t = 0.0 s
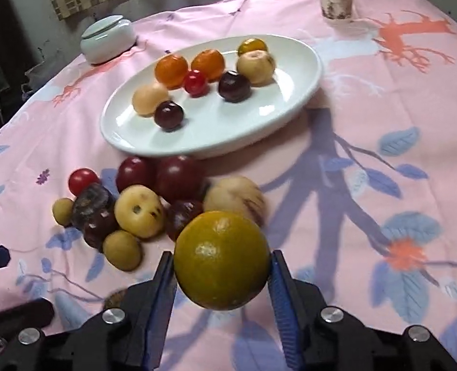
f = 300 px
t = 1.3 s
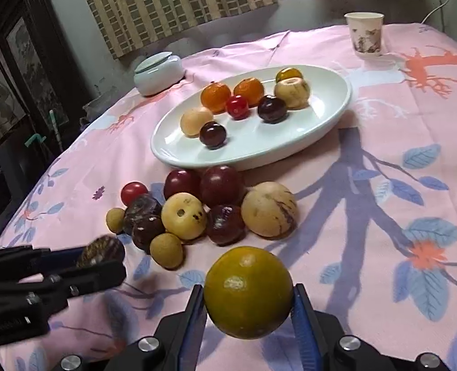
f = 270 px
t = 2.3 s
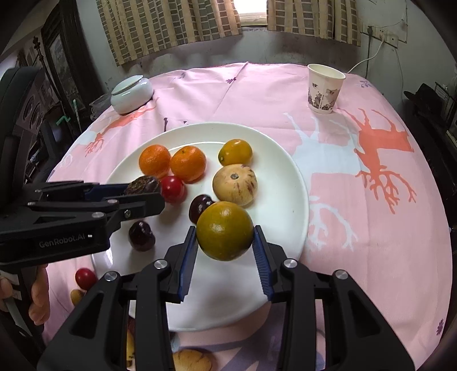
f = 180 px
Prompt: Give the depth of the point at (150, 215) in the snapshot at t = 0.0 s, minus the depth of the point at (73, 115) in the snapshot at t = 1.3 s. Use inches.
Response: -54.9

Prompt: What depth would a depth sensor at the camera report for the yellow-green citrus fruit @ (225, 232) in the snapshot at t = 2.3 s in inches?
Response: 4.1

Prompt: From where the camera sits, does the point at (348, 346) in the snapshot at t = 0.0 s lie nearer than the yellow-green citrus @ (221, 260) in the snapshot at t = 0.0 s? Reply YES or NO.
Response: YES

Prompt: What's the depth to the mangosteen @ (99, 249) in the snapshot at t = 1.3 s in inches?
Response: 6.5

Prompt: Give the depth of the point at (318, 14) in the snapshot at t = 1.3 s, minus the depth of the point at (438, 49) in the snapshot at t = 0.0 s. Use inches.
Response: 27.2

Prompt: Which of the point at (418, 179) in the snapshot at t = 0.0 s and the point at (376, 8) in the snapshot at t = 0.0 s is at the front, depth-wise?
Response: point at (418, 179) in the snapshot at t = 0.0 s

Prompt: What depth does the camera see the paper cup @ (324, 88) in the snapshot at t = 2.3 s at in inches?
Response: 9.1

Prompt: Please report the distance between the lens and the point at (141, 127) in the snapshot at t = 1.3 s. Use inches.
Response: 19.8

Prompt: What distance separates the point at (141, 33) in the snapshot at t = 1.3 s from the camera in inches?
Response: 47.8

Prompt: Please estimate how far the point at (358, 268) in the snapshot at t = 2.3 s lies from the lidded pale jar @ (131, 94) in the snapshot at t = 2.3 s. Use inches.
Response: 23.1

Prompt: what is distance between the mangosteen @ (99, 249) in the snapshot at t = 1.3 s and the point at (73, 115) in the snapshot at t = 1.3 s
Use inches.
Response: 71.2

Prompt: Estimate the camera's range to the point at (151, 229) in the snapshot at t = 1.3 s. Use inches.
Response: 8.8

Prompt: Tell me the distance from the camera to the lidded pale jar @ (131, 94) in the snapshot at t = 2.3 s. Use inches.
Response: 15.3

